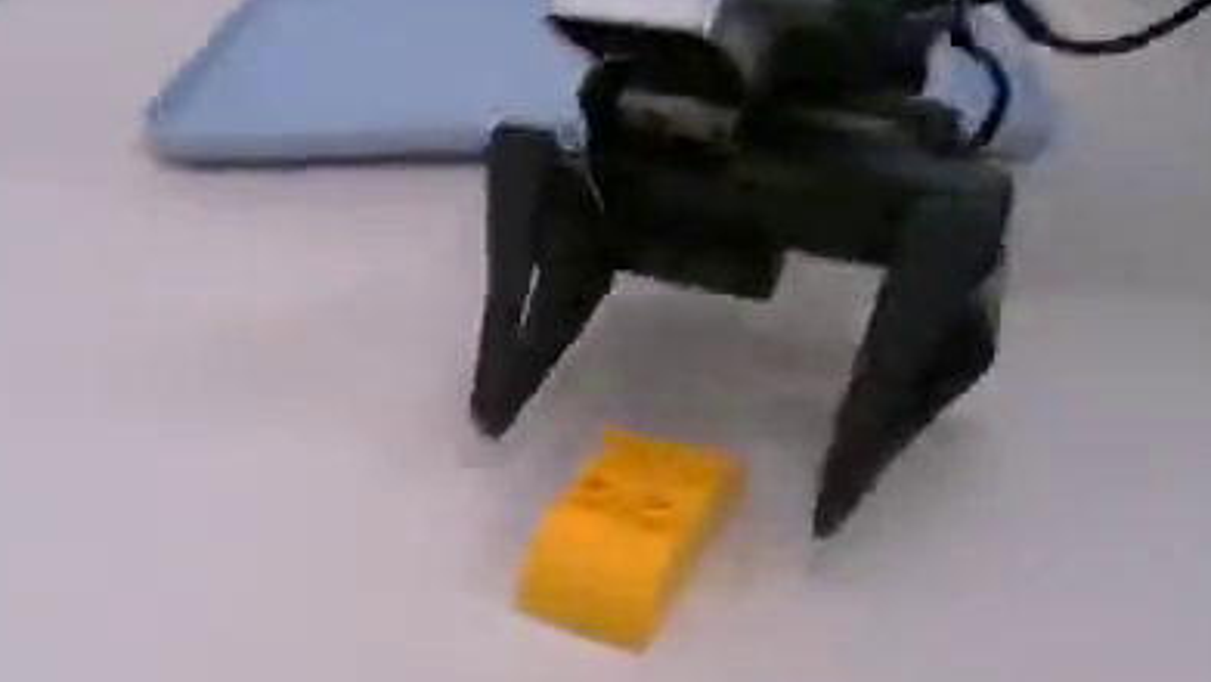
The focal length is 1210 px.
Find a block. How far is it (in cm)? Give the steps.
Location: (639, 516)
Endpoints: (568, 629), (678, 445)
Size in the image = √((678 - 568)² + (629 - 445)²) = 214 px
Actual size ≈ 5.5 cm
Depth = focal length · actual size / size in the image = 1210 · 5.5 / 214 = 31.1 cm
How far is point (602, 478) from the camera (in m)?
0.297
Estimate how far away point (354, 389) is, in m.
0.368
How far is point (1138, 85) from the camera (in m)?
0.538
